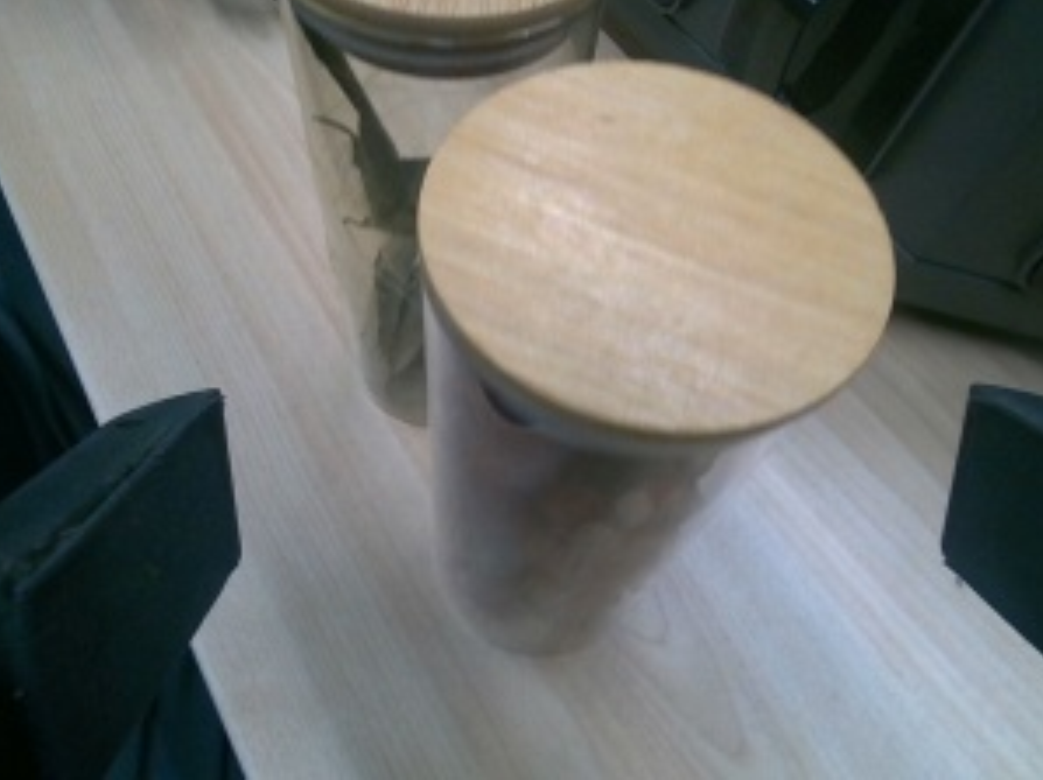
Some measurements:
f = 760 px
What's the round wooden lid at (656,232)'s width, in mm?
65 millimetres

depth of the round wooden lid at (656,232)
In mm, please.
105 millimetres

